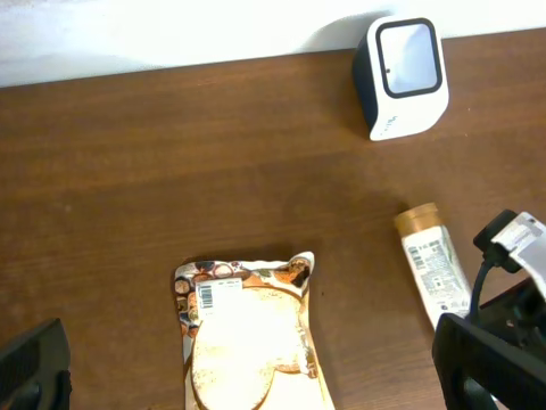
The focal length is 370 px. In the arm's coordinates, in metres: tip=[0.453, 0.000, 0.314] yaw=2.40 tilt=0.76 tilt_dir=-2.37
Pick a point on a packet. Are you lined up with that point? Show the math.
Packet: at (248, 351)
Where the gripper would land if lowered vertically: (236, 324)
Gap right in the image ≈ 0.012 m
Gap up in the image ≈ -0.027 m
Image right, in the arm's axes = (cos(yaw), sin(yaw)) = (cos(2.40), sin(2.40)) = (-0.737, 0.675)
Image up, in the arm's axes = (-sin(yaw), cos(yaw)) = (-0.675, -0.737)
Move = gap right × image right + gap up × image up = 0.012 × (-0.737, 0.675) + (-0.027) × (-0.675, -0.737) = (0.009, 0.028) m
New position = tip + move = (0.453, 0.000) + (0.009, 0.028) = (0.462, 0.028) m
Distance to move = √(0.009² + 0.028²) = 0.029 m
Lined up (within 0.02 m)? 0.029 ≥ 0.02, so no
